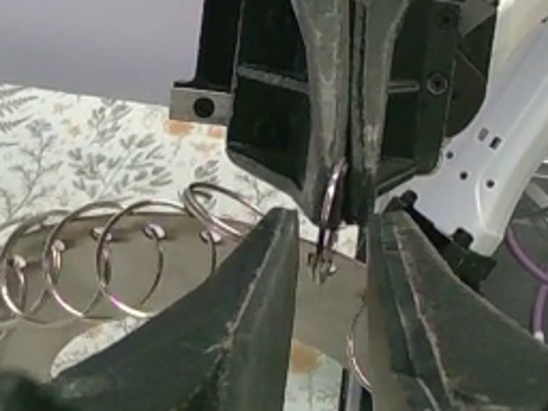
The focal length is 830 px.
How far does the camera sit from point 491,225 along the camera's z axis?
1.736ft

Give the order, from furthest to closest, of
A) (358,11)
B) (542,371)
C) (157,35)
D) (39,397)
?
(157,35)
(358,11)
(542,371)
(39,397)

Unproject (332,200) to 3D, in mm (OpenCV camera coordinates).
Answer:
(11, -1, 156)

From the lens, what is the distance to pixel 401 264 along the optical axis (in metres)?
0.11

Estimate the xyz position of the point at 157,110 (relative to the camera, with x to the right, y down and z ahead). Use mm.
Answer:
(-117, -98, 852)

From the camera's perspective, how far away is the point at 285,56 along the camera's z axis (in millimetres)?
217

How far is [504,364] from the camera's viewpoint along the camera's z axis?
0.08 metres

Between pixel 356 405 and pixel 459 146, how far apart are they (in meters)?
0.21

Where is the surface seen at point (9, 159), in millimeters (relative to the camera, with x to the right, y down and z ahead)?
(-242, -44, 790)

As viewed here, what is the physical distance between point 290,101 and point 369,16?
3.6 centimetres

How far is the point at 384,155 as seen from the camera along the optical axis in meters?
0.22

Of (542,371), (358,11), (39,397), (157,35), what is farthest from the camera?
(157,35)

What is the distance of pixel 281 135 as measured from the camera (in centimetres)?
21.1

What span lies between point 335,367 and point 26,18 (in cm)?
49.3

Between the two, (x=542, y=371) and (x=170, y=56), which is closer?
(x=542, y=371)

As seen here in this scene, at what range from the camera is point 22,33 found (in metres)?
0.89

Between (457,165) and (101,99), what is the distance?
0.44m

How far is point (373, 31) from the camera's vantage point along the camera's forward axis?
177 millimetres

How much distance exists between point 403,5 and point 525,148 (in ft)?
1.19

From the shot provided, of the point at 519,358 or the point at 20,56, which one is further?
the point at 20,56

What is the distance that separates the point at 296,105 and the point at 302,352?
46.6 cm

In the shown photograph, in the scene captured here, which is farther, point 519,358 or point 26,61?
point 26,61

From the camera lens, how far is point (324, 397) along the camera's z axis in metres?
0.63
